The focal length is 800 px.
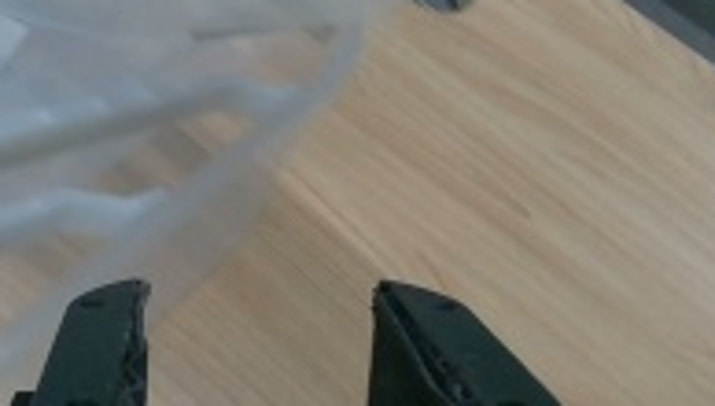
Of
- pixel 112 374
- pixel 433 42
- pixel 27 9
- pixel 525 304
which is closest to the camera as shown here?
pixel 112 374

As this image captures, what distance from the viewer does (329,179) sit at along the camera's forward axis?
0.349 m

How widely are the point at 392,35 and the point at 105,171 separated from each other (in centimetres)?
17.6

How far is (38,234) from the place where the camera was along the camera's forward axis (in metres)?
0.278

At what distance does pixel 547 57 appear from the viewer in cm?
44.9

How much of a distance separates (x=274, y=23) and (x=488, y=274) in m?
0.141

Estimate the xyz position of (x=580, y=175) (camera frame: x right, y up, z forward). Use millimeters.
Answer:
(101, 11, 406)

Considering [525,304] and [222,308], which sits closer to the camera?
[222,308]

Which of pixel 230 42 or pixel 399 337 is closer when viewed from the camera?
pixel 399 337

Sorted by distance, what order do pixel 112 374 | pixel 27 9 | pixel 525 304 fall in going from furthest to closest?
pixel 525 304
pixel 27 9
pixel 112 374

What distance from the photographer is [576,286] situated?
36.5 centimetres

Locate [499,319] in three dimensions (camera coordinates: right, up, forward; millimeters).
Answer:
(56, -48, 340)

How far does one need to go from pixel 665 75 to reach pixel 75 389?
450mm

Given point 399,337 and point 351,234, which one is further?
point 351,234

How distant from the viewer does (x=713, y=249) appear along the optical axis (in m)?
0.410

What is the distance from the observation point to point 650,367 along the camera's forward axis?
0.354m

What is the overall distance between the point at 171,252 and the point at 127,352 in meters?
0.181

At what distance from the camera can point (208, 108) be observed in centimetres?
32.9

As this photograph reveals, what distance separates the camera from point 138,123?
0.312 m

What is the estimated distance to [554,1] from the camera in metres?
0.480

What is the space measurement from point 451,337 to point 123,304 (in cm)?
4.0

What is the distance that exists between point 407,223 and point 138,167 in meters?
0.116

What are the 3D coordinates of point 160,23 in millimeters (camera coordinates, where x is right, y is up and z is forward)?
(-84, 76, 339)
